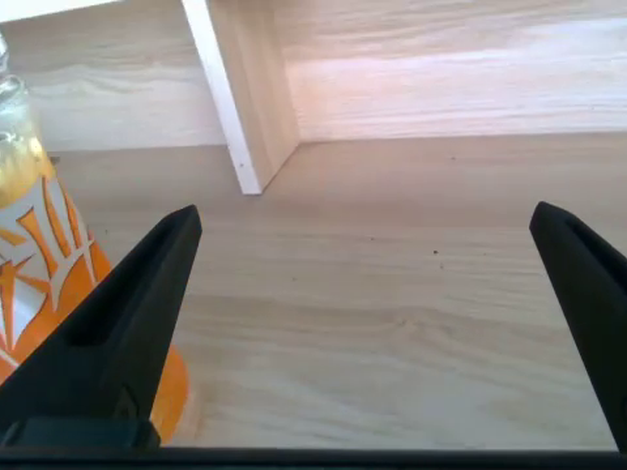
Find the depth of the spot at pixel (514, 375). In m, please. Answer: About 0.18 m from the camera.
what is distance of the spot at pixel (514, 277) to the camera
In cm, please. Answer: Roughly 23 cm from the viewpoint.
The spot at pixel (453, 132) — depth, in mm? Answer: Looks like 382 mm.
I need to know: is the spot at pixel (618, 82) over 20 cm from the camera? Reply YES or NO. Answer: YES
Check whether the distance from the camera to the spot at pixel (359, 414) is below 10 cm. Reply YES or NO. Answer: NO
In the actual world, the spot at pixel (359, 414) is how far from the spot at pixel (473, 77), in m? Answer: It comes to 0.29 m.
